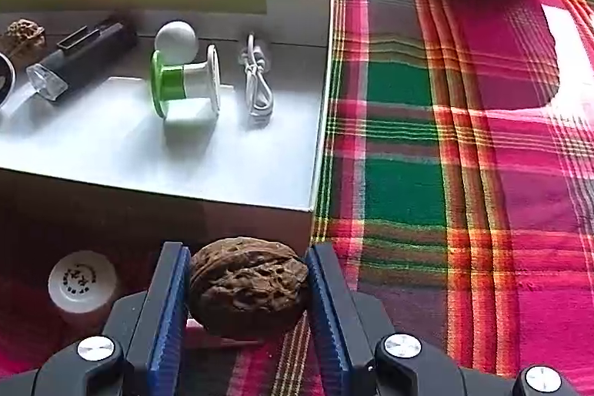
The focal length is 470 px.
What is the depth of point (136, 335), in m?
0.083
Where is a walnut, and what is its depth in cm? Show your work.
Position in the image: (247, 283)
Edges: (248, 237), (248, 338)
Span in the image = 338 - 237 = 101 px
True span ≈ 2.4 cm
Distance = focal length * true span / span in the image = 470 * 2.4 / 101 = 11.2 cm
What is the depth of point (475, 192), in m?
0.199
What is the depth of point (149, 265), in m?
0.183
